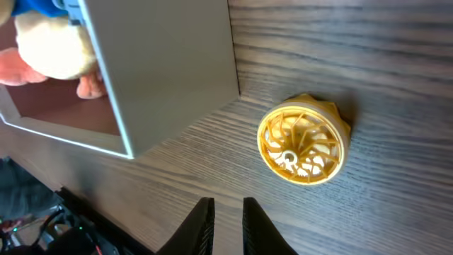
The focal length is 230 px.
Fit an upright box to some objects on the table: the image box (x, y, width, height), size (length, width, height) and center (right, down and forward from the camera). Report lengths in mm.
- yellow plastic wheel: [257, 94, 93, 91]; [49, 49, 35]; [45, 8, 136] mm

